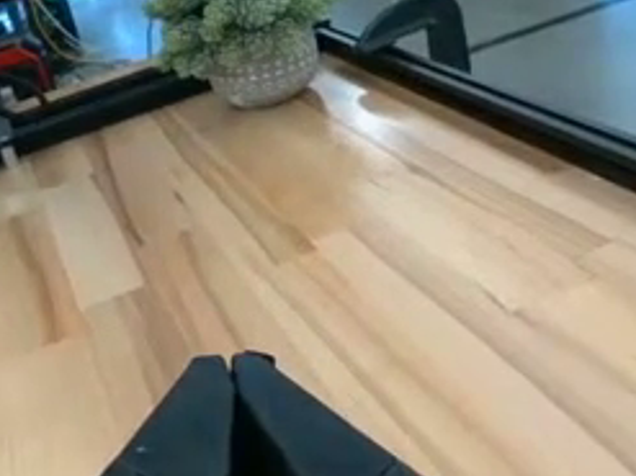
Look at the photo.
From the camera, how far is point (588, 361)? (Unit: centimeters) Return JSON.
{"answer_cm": 36.6}

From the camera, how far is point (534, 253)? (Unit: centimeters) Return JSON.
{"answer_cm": 44.3}

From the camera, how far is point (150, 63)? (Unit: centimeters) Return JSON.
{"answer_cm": 82.7}

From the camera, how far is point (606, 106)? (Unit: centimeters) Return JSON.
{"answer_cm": 267.4}

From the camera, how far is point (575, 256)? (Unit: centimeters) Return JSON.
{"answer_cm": 43.4}

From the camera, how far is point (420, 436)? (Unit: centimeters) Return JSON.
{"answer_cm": 34.2}

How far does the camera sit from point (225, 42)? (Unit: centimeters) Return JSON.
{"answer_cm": 64.5}

